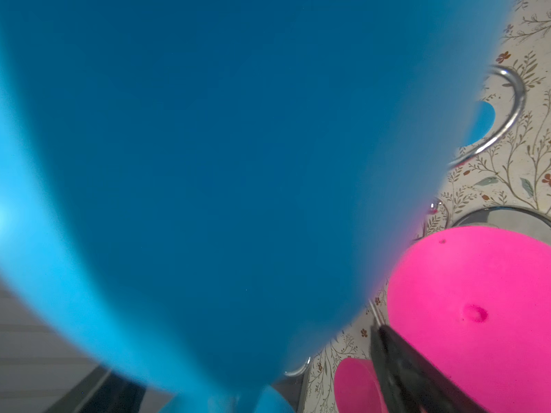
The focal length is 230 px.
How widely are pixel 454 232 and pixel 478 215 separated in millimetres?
334

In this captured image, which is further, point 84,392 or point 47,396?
point 47,396

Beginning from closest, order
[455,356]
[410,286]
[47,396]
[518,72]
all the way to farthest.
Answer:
[455,356] → [410,286] → [518,72] → [47,396]

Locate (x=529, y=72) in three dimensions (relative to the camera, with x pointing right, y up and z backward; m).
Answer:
(0.376, 0.187, -0.366)

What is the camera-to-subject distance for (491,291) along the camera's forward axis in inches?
4.25

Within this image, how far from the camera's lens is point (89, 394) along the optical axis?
2.32 inches

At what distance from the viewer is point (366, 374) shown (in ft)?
1.156

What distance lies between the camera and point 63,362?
16.99 inches

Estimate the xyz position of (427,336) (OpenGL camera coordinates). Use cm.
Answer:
(7.4, -6.0, -11.8)

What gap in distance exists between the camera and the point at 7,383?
1.300ft

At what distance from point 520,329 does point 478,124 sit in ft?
1.411

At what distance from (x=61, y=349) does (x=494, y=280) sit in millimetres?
653

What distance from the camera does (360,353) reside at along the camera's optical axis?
513mm

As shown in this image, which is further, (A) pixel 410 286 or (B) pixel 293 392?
(B) pixel 293 392

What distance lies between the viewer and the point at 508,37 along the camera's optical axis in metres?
0.399

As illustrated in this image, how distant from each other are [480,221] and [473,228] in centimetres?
33.1

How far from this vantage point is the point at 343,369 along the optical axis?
34.6 centimetres
